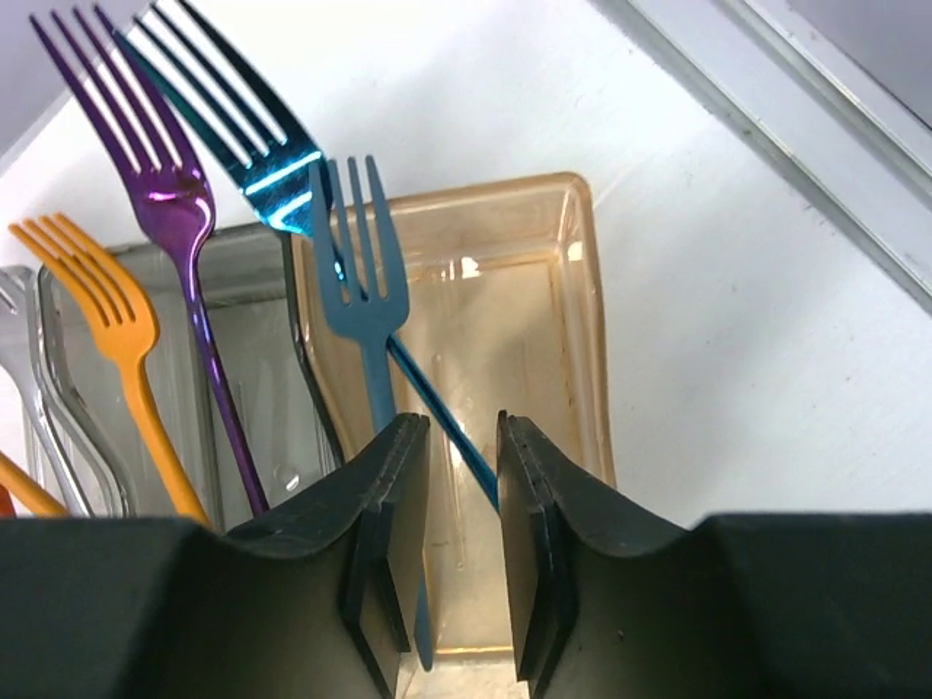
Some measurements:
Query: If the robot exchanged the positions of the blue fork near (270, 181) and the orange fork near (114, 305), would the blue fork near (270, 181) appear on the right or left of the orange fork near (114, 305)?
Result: Left.
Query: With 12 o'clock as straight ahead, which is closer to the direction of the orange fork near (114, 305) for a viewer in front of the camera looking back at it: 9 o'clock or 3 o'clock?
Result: 3 o'clock.
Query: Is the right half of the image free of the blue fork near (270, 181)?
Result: Yes.
